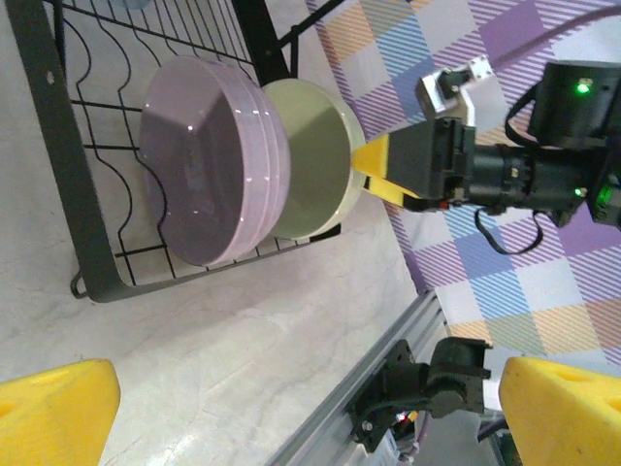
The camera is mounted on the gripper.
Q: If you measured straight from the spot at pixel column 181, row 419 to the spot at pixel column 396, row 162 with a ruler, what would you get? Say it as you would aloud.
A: twenty-seven centimetres
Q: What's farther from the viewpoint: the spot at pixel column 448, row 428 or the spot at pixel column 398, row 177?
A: the spot at pixel column 448, row 428
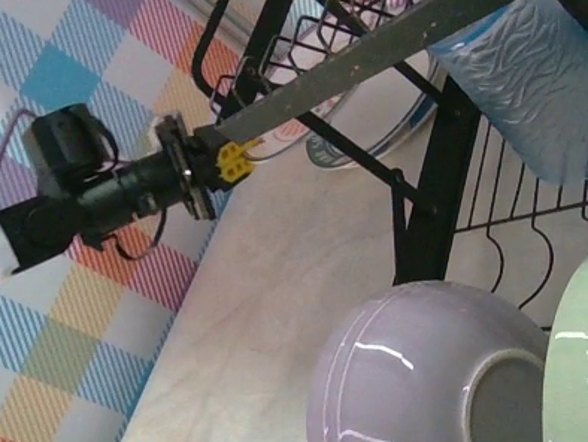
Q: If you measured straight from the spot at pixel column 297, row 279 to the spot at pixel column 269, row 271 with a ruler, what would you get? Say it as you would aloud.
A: seven centimetres
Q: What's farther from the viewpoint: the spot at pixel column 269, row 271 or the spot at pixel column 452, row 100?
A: the spot at pixel column 269, row 271
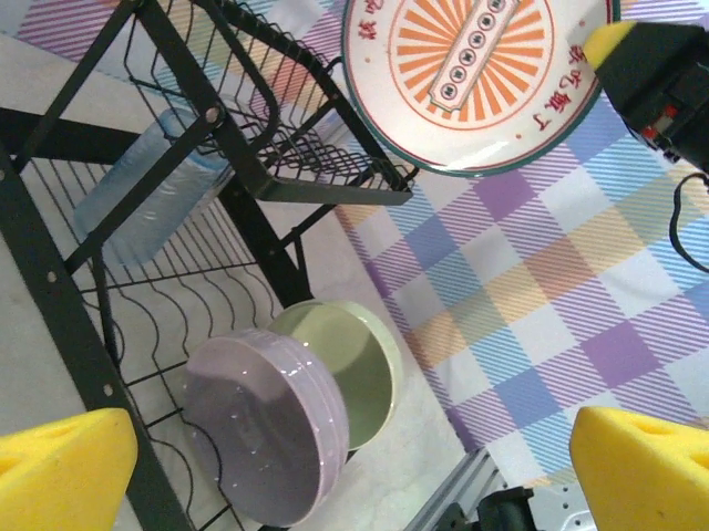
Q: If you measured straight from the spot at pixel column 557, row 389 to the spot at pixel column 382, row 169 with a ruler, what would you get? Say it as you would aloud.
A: fifty-six centimetres
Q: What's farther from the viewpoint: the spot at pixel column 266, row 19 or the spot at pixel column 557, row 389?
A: the spot at pixel column 557, row 389
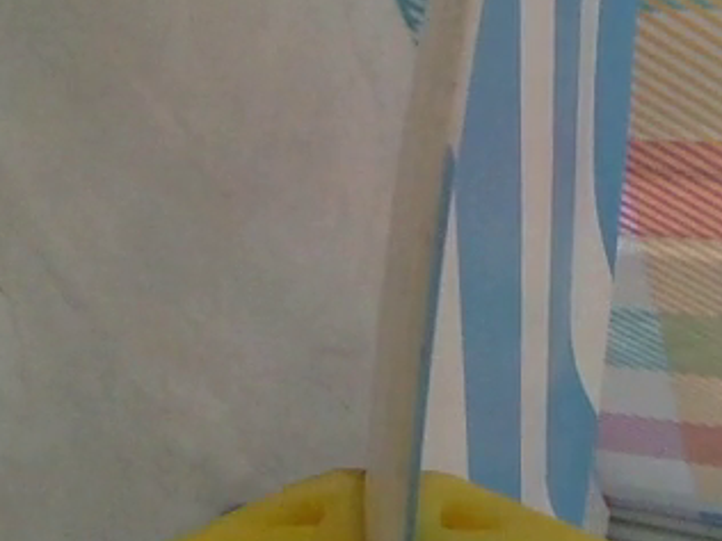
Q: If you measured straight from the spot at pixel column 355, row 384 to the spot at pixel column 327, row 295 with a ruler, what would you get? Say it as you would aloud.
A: five centimetres
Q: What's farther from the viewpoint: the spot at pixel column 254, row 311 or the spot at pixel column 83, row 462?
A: the spot at pixel column 254, row 311
